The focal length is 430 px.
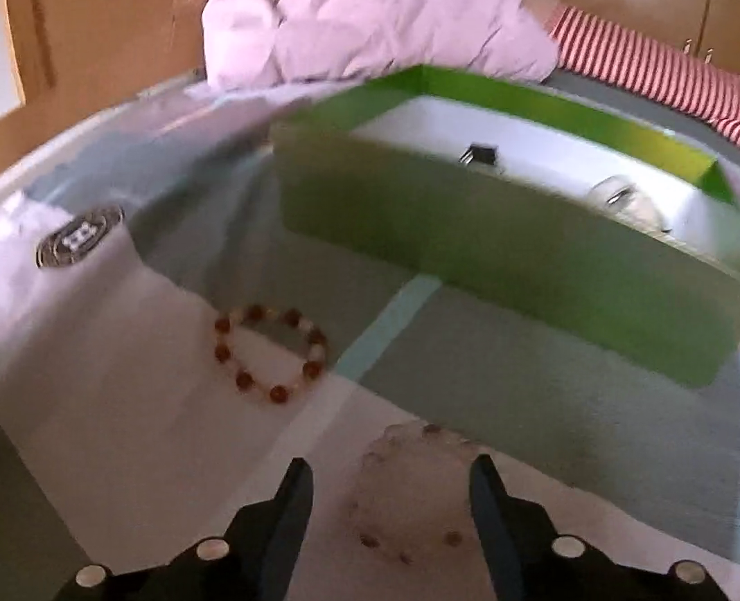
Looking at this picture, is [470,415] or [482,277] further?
[482,277]

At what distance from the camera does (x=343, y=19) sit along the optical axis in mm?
515

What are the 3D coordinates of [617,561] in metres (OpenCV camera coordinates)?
(0.093, 0.095, 0.117)

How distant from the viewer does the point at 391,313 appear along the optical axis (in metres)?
0.212

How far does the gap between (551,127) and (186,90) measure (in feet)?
1.710

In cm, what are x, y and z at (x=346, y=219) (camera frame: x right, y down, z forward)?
(-1.3, -4.6, 23.9)

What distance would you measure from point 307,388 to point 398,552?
7.9cm

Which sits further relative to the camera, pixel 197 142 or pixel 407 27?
pixel 407 27

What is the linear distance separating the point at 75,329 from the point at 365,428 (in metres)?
0.173

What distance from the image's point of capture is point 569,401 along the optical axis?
0.172 m

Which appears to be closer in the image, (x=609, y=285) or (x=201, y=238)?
(x=609, y=285)

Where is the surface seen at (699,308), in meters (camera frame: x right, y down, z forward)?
(0.148, -0.002, 0.151)

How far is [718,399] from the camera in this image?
16.9 centimetres

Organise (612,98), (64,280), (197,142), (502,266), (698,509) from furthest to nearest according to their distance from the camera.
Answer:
(612,98)
(197,142)
(64,280)
(502,266)
(698,509)

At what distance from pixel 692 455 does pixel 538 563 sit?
14.6 cm

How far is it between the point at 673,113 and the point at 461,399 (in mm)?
888

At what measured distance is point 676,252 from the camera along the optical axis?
0.145 meters

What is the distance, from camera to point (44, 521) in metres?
0.124

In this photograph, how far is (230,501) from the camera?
14.0cm

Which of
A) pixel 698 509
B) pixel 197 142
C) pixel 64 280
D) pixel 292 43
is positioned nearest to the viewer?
pixel 698 509

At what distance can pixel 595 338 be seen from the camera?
7.71 inches

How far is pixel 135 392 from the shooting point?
0.574 feet

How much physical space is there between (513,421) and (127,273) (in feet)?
0.761
